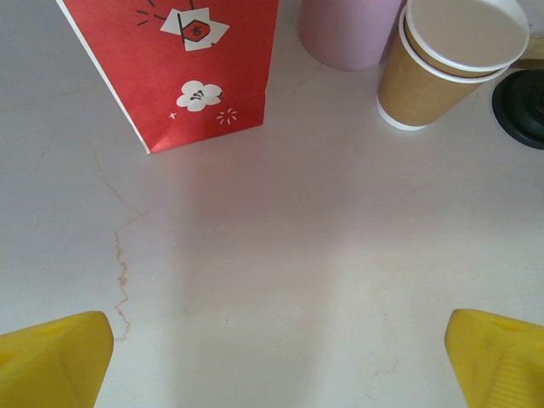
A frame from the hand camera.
### If you subtract the horizontal image position of the lidless tan paper cup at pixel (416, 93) from that of the black lid, measured from the left edge, is the result positive?
Yes

### Suppose the lidless tan paper cup slid a tiny bit left within the picture. Would its on-screen distance from the black lid grow?
Yes

